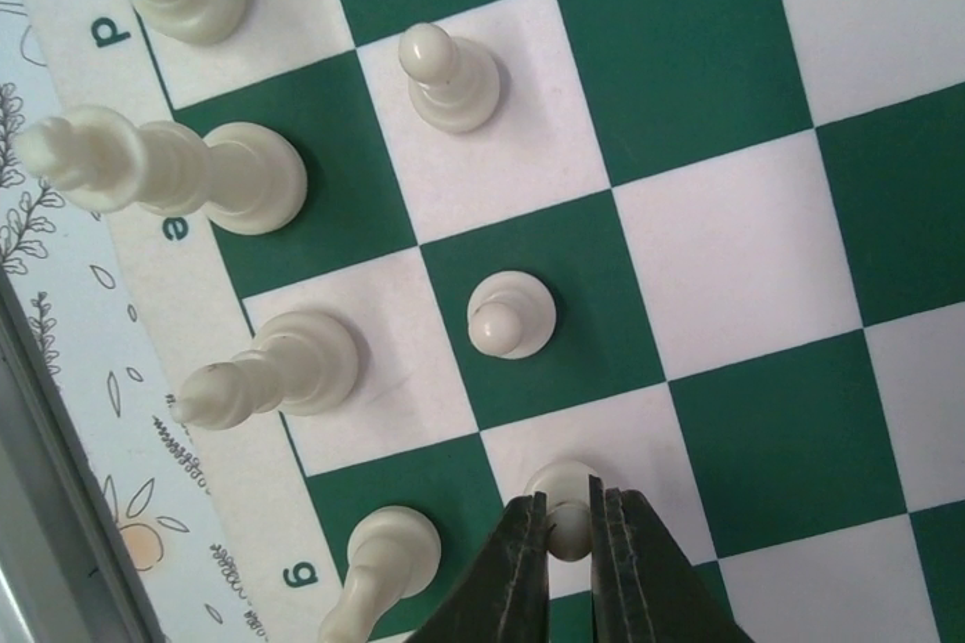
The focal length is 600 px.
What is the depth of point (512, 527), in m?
0.079
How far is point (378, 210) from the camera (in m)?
0.110
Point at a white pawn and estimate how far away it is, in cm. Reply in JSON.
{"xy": [450, 65], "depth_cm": 8.7}
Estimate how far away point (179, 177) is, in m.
0.081
